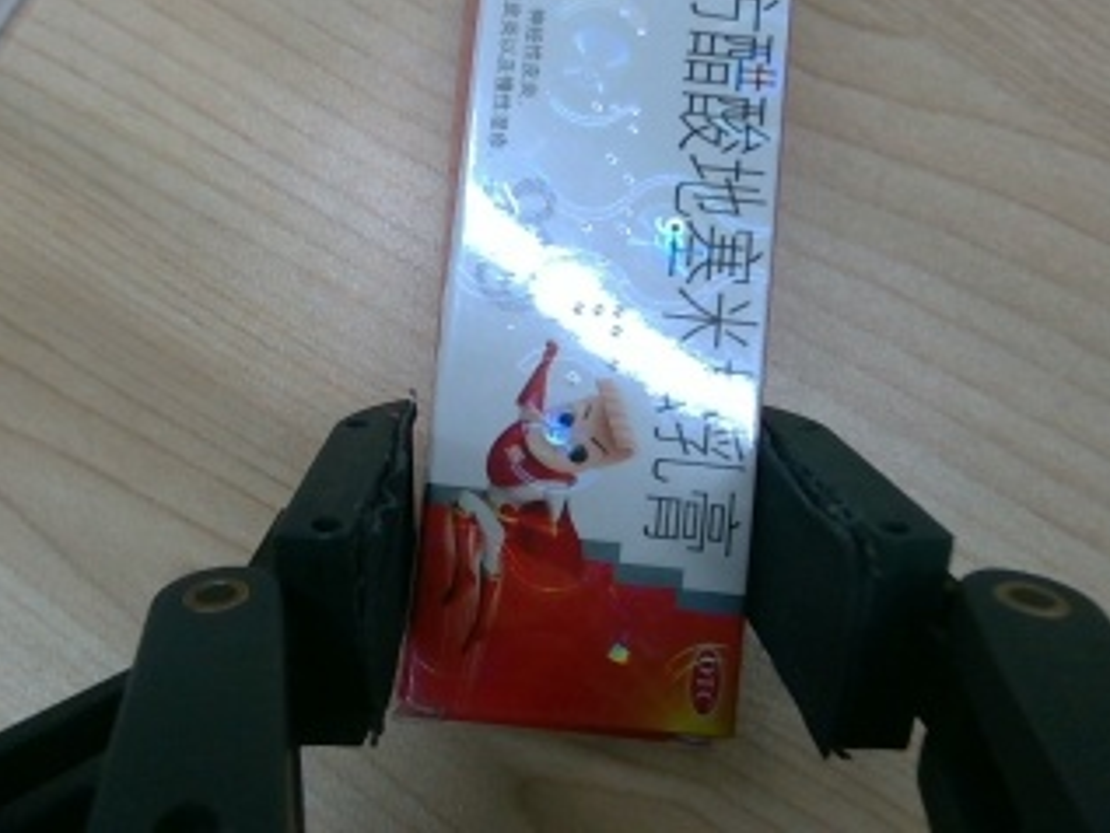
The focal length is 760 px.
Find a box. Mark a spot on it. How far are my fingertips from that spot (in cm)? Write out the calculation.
Where the fingertips would meet: pixel (566, 471), depth ≈ 11.2 cm
Box: pixel (576, 617), depth ≈ 8.6 cm
Ahead = object depth - fingertip depth = 8.6 - 11.2 = -2.6 cm
Right of the fingertips ≈ -0.1 cm
Down from the fingertips ≈ 1.5 cm
Total distance = √(ahead² + right² + down²) = √((-2.6)² + (-0.1)² + 1.5²) = 3.0 cm
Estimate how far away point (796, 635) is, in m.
0.081
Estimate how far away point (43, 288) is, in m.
0.117
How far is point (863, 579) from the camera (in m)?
0.071
